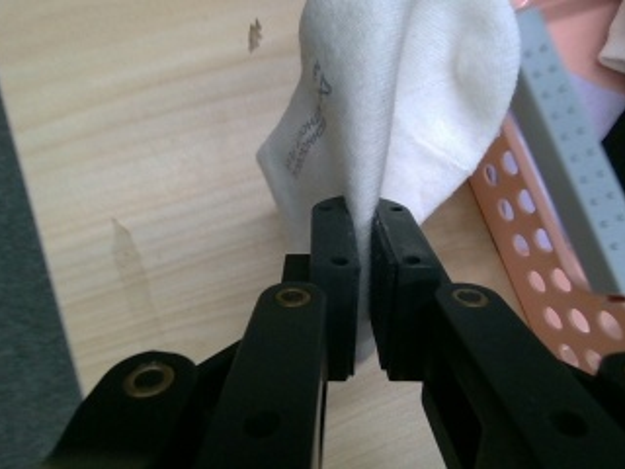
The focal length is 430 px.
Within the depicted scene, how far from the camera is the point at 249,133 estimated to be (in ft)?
0.618

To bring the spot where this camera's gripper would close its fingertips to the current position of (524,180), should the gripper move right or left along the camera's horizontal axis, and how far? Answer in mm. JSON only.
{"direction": "right", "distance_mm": 59}

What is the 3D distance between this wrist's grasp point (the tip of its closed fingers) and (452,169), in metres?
0.038

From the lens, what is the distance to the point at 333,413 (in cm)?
17.3

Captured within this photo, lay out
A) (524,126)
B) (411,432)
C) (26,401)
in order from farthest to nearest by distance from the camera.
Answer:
1. (26,401)
2. (411,432)
3. (524,126)

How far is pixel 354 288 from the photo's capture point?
0.084 meters

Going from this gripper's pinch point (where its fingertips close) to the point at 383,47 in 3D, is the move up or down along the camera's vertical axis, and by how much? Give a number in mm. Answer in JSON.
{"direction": "up", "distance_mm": 42}

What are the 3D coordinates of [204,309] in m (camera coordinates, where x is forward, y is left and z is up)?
(0.176, 0.044, -0.031)

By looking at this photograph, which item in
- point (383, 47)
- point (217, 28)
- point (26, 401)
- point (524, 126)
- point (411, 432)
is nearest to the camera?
point (383, 47)

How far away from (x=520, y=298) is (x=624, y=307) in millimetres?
77

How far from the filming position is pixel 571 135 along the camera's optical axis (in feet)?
0.342

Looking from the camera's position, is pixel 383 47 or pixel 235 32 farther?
pixel 235 32

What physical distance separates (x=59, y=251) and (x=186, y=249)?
0.168ft

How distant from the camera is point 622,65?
188 millimetres

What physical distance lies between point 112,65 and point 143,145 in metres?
0.040

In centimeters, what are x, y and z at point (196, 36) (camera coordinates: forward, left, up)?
(19.4, 5.3, 9.0)

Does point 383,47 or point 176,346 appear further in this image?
point 176,346

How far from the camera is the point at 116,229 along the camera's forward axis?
0.179 m

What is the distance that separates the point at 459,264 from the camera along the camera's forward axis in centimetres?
18.4

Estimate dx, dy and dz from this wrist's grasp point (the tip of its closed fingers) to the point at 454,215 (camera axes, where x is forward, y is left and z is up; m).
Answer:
(0.076, -0.049, 0.010)

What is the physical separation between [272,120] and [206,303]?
8.5 cm

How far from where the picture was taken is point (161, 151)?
0.608ft

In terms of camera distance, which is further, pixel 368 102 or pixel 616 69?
pixel 616 69

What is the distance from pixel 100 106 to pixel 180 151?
0.132 feet

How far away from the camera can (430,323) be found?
80 millimetres

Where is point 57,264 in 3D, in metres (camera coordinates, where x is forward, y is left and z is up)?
(0.176, 0.104, -0.012)

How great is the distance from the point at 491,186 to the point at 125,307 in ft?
0.512
